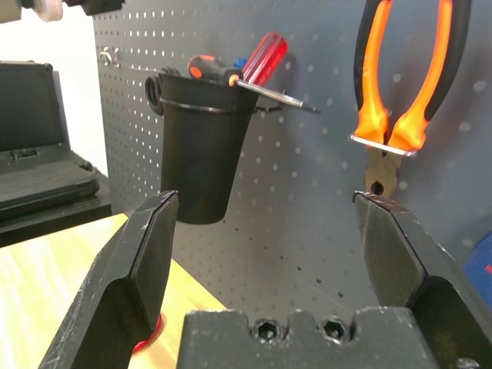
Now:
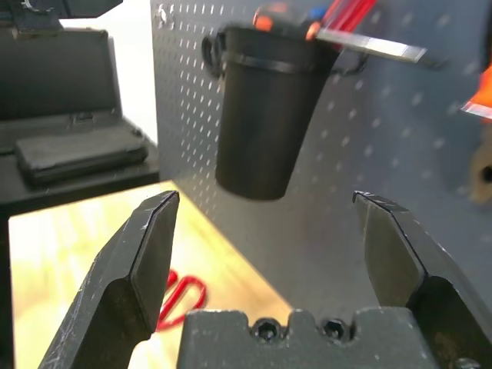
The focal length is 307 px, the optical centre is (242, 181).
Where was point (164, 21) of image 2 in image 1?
[110, 60]
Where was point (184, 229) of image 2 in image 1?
hidden
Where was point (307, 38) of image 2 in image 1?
[230, 85]
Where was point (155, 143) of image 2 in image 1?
[106, 176]
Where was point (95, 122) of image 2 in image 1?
[40, 158]
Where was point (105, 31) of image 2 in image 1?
[49, 65]
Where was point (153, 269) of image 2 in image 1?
on the gripper
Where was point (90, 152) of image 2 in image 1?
[35, 189]
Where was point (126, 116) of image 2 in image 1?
[73, 150]
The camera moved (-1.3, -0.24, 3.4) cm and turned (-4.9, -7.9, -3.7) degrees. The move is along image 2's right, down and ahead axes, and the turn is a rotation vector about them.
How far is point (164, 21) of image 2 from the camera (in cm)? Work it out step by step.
Same point in image 1: (110, 60)
Lens distortion: small
With the camera's turn undone = (110, 60) rotated by (4.9, 7.9, 3.7) degrees = (162, 28)
Disparity in y = 28 − 21 = 7 px, too small to triangulate
Estimated depth ≈ 53.0 cm
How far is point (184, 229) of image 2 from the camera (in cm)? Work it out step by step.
Same point in image 1: hidden, so can't triangulate
Estimated depth ≈ 52.4 cm
